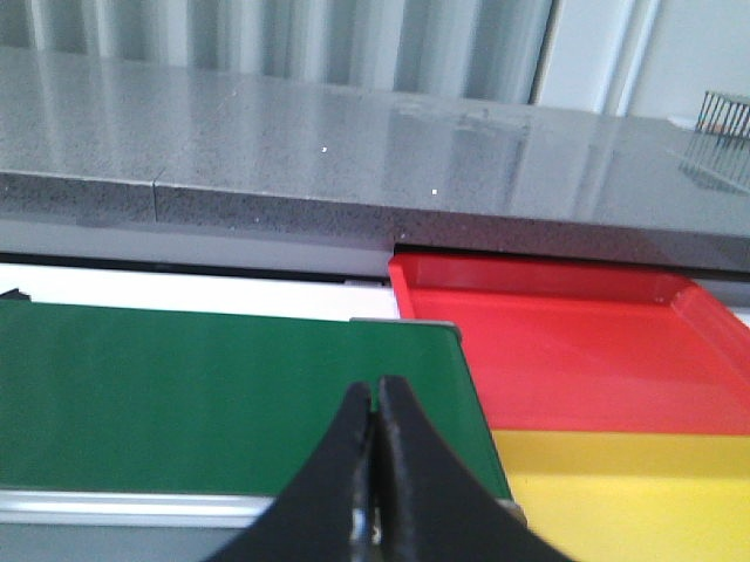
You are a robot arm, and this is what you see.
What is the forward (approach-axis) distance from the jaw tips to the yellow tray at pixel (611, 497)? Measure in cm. 20.2
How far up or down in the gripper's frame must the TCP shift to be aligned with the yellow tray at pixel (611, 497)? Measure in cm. down 19.9
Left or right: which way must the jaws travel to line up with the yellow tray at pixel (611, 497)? right
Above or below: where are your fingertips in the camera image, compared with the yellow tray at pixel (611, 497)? above
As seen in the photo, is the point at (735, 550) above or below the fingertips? below
